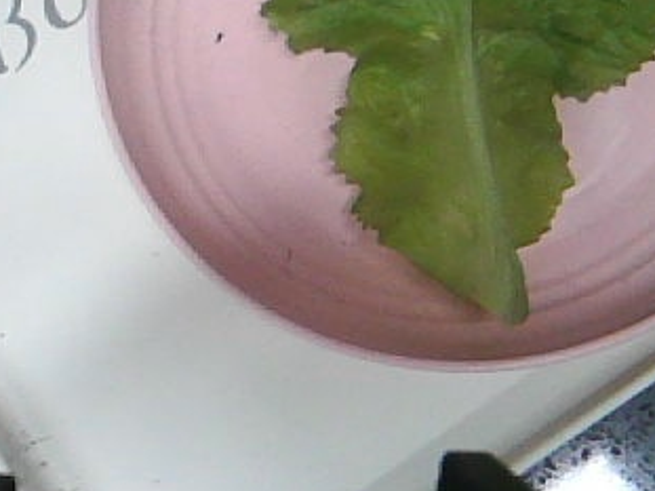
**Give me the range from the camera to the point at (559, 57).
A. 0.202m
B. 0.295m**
B

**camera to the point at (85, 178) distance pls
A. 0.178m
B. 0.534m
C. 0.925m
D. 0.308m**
D

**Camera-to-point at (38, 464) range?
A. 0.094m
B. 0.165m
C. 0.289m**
C

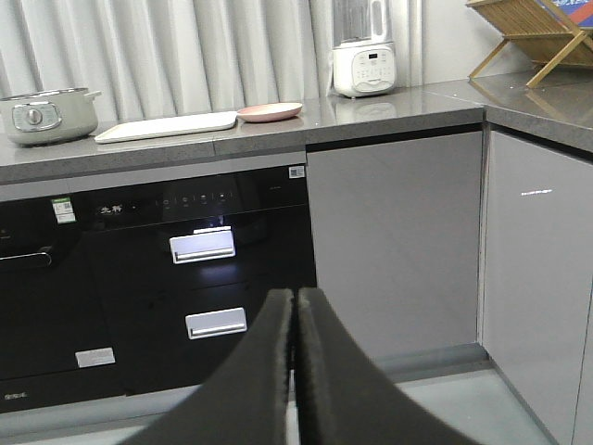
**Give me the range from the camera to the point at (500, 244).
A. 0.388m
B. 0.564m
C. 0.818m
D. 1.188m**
D

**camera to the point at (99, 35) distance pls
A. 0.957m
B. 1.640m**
B

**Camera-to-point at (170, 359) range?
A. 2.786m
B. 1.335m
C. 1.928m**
B

